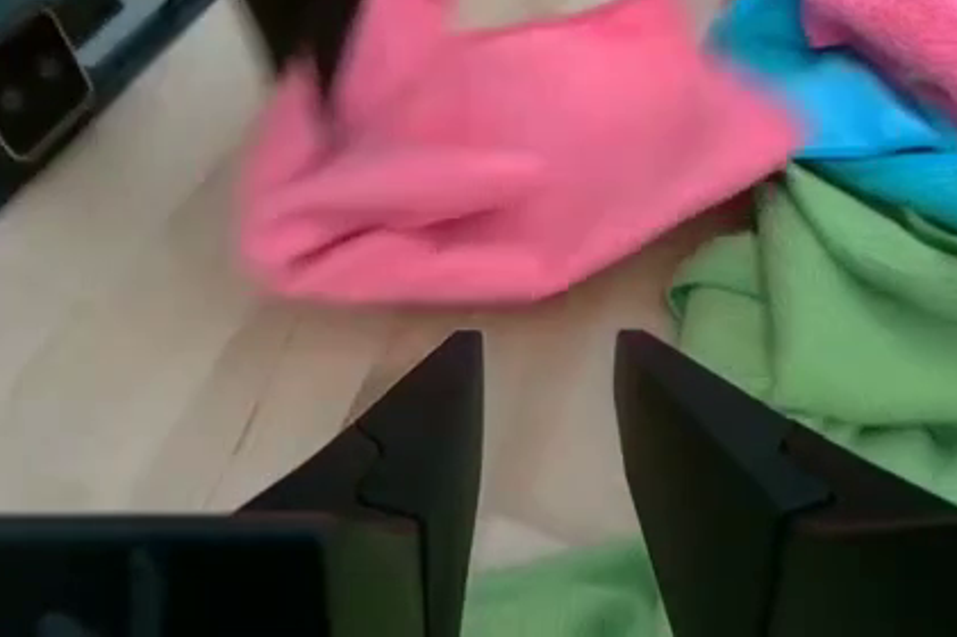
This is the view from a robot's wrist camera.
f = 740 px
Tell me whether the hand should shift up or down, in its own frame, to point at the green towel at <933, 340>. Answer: Down.
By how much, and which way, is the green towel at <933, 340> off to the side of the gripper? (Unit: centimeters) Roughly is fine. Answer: Right: 11 cm.
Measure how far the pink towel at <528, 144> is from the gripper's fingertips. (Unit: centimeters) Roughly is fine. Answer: Approx. 14 cm.
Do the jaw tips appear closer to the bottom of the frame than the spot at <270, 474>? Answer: No.
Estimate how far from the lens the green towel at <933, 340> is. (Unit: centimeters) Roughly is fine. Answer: Approx. 20 cm.
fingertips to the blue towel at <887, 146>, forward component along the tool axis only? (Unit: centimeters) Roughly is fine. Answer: Approx. 16 cm.
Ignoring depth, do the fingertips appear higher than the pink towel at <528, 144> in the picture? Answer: No.
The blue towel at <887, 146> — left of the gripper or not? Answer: No.
